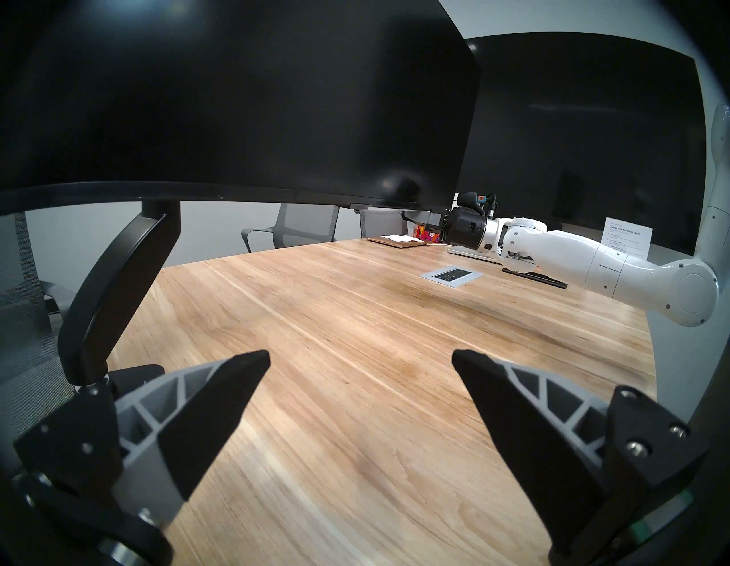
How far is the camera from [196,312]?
0.484 m

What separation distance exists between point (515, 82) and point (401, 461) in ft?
5.646

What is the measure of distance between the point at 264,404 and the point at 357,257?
2.374 ft

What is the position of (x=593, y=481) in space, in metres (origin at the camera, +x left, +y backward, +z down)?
(-0.047, -0.044, 0.041)

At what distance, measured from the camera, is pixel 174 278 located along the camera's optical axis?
623 mm

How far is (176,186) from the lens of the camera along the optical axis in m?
0.200

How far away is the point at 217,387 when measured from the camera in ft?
0.245

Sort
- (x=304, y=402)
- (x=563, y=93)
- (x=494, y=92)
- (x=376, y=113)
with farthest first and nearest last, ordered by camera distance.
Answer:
(x=494, y=92), (x=563, y=93), (x=376, y=113), (x=304, y=402)

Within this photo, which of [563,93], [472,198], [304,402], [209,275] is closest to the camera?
[304,402]

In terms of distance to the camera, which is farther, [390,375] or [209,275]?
[209,275]

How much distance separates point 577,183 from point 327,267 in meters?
1.240

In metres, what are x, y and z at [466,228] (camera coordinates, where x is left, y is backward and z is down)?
(-0.210, -0.555, -0.108)

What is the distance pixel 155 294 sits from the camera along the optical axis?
53.4cm

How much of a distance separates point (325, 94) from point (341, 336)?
0.344 m

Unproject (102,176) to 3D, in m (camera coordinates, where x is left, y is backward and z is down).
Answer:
(0.179, -0.156, -0.072)

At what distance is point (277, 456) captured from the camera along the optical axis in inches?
9.54

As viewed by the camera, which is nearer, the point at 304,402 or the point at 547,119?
the point at 304,402

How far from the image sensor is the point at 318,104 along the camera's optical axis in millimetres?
276

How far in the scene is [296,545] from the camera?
0.169 metres

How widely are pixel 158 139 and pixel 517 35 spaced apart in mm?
1804

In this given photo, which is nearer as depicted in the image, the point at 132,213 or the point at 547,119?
the point at 547,119

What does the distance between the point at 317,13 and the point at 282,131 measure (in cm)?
12.8

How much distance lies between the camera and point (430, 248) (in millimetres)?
1292
